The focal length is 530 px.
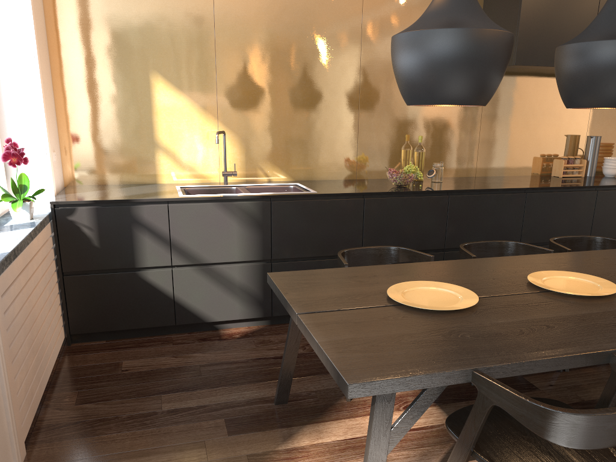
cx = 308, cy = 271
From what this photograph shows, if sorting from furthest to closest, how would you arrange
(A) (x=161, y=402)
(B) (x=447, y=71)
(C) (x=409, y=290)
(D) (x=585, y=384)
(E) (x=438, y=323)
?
1. (D) (x=585, y=384)
2. (A) (x=161, y=402)
3. (C) (x=409, y=290)
4. (E) (x=438, y=323)
5. (B) (x=447, y=71)

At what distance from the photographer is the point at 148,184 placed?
3739 millimetres

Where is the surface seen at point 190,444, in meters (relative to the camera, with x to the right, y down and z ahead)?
(-0.51, 0.75, 2.30)

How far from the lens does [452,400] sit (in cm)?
268

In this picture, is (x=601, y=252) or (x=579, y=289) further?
(x=601, y=252)

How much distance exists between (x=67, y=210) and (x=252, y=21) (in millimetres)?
1822

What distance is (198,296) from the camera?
339 cm

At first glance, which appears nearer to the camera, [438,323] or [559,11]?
[438,323]

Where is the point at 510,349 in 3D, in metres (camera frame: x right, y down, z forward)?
(0.63, 0.25, 1.66)

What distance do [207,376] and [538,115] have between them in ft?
11.5

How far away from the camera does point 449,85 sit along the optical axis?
68.0 inches

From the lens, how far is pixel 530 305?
6.74 feet

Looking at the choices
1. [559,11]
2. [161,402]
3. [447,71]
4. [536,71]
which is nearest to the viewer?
[447,71]

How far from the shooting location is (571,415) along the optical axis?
1.32 meters

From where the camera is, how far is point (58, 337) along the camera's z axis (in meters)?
3.07

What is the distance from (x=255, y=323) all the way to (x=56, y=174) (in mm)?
1597

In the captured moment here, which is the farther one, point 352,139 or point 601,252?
point 352,139

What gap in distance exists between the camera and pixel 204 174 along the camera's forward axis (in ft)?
12.7

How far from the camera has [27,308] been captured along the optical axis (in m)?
2.40

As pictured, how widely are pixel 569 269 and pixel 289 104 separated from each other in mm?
2298

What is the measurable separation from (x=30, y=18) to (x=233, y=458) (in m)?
2.59

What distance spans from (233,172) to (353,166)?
97 cm

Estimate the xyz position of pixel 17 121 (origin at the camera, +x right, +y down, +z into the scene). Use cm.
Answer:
(-167, -86, 305)
